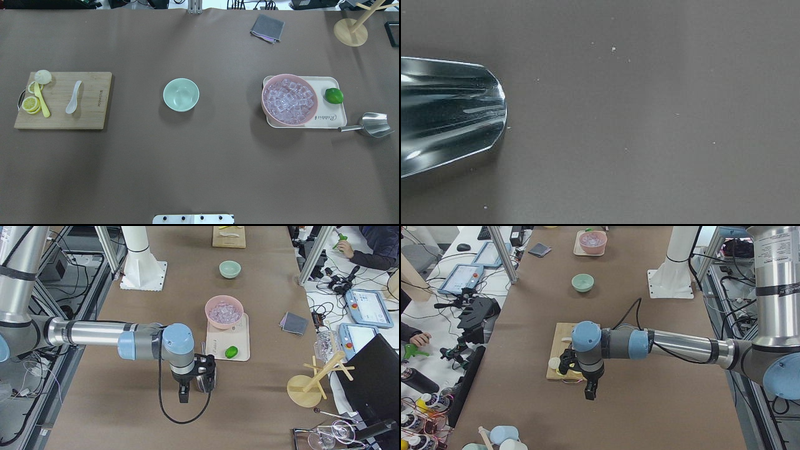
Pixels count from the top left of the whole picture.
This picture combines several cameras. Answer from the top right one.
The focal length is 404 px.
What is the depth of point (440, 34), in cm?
35.0
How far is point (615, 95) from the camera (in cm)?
35.2
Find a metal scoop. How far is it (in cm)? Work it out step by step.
Position in the image: (407, 118)
Edge pixels: (405, 57), (405, 177)
Size in the image = 177 - 57 = 120 px
Actual size ~ 9.7 cm
Depth = focal length * actual size / size in the image = 404 * 9.7 / 120 = 32.7 cm
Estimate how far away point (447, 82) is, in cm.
33.9
